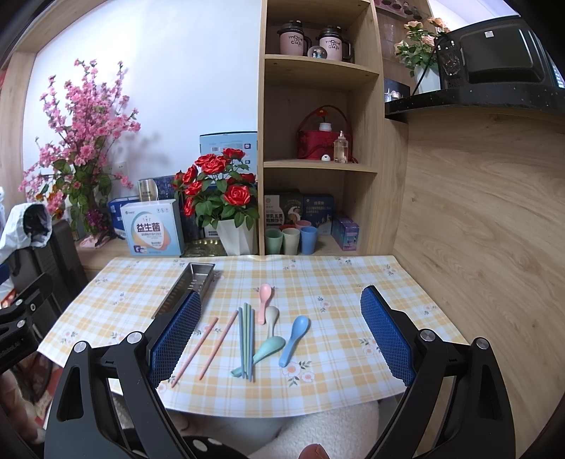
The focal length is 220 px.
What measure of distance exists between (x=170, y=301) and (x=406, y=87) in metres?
1.430

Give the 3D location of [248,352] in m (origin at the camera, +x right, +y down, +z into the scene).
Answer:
(-0.066, 0.251, 0.413)

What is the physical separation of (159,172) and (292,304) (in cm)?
95.5

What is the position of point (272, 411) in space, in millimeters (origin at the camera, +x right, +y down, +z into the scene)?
(-11, 313, 293)

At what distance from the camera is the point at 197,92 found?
86.0 cm

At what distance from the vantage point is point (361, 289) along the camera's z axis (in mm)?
641

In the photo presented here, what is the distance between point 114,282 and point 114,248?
1.393 ft

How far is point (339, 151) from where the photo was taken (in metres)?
0.756

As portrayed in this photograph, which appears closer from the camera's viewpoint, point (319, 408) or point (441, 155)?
point (319, 408)

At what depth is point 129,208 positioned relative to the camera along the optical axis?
2.555ft

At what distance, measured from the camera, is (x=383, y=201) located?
0.752m

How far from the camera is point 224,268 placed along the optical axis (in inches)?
29.68

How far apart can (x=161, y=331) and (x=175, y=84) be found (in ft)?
3.943

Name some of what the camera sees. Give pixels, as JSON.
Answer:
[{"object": "wooden panel", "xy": [486, 218]}]

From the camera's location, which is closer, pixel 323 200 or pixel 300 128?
pixel 300 128

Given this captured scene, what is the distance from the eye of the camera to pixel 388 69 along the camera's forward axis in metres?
0.846

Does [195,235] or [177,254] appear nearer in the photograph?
[177,254]

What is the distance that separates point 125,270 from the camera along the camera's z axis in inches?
27.17
